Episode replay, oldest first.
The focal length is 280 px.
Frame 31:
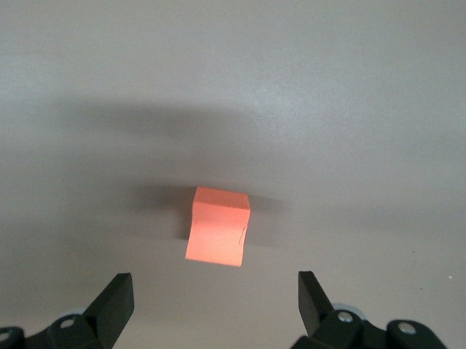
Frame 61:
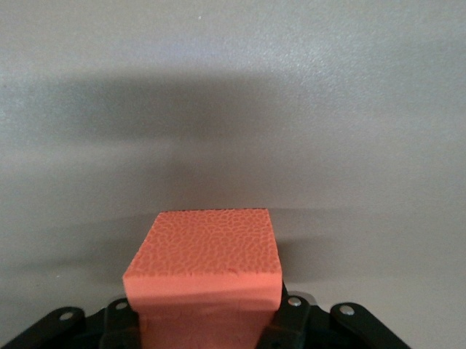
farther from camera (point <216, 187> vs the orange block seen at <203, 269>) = point <216, 187>
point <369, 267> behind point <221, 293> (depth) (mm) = 44
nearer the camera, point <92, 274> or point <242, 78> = point <242, 78>
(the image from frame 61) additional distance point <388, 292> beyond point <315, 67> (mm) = 35
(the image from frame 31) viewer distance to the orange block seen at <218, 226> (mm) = 286
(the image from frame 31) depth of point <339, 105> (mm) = 313
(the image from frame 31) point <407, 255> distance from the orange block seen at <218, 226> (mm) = 253
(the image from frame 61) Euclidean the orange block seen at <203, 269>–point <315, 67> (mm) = 99
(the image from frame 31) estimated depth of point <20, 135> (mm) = 311
